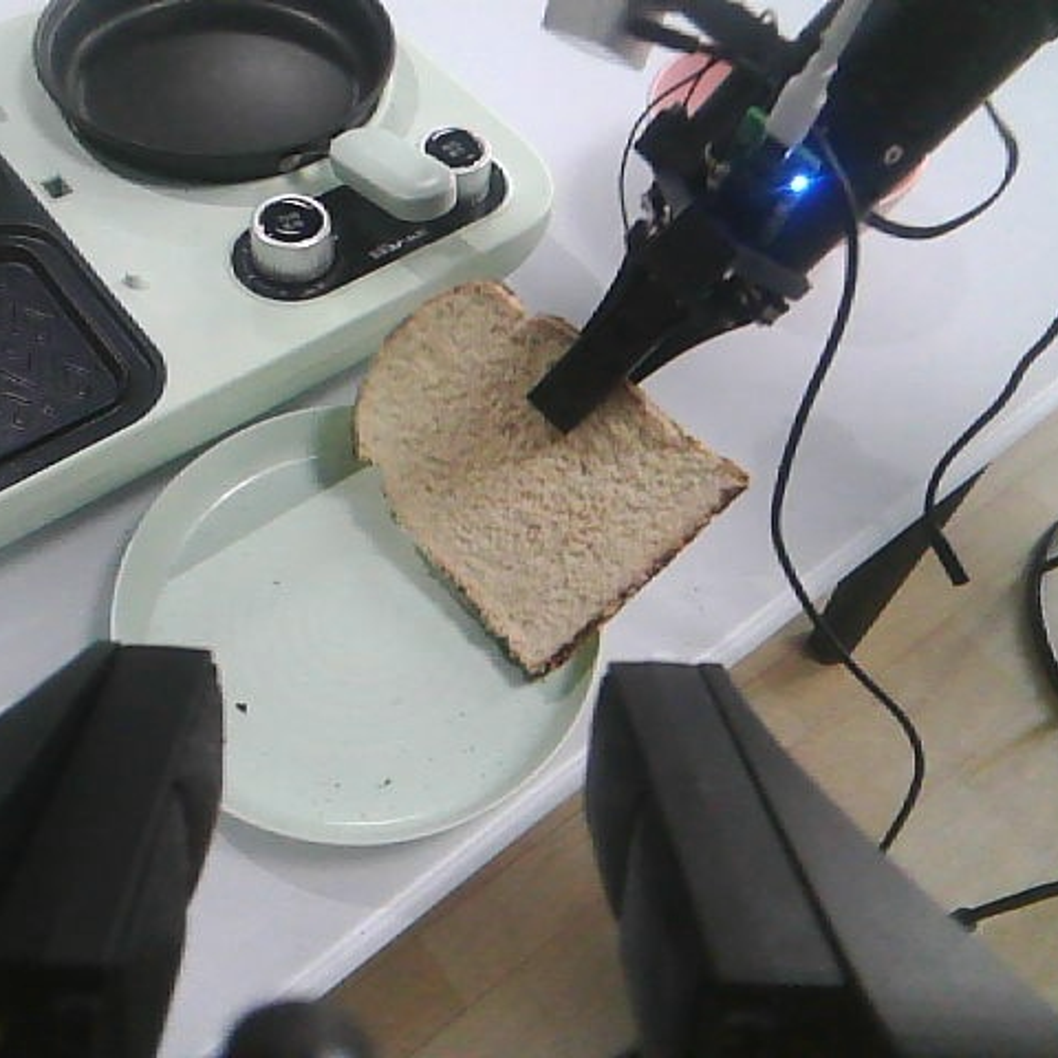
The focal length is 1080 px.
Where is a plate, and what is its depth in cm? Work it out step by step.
Position in the image: (382, 726)
Edges: (162, 492), (495, 804)
Apparent size = sqrt((495 - 162)^2 + (804 - 492)^2) = 456 px
Actual size: about 17.6 cm
Distance from the camera = focal length * actual size / apparent size = 1080 * 17.6 / 456 = 41.7 cm
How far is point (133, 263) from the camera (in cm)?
44.8
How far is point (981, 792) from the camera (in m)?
1.23
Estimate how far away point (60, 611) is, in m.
0.42
